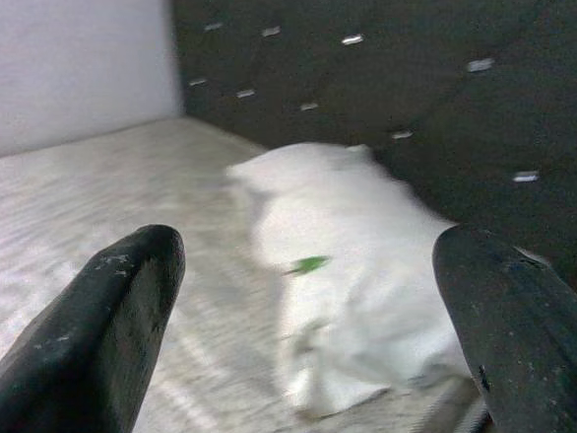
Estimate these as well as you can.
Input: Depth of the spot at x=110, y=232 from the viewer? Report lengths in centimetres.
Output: Relative to the camera, the spot at x=110, y=232 sits at a depth of 85.7 cm.
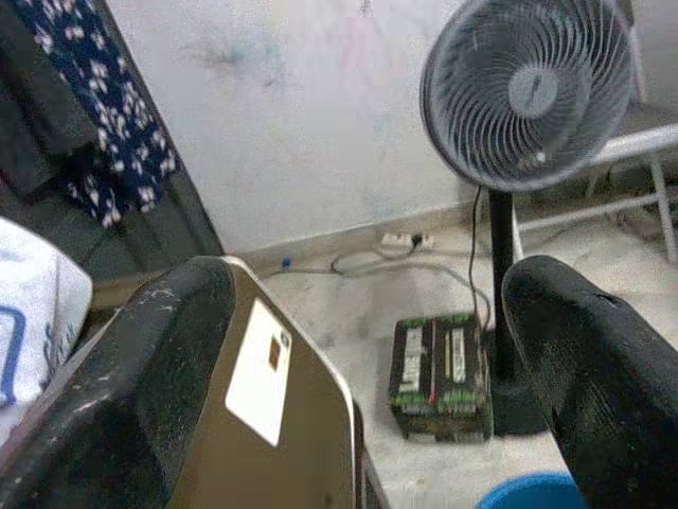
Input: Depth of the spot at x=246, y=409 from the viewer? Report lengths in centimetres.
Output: Relative to the camera, the spot at x=246, y=409 sits at a depth of 27.1 cm.
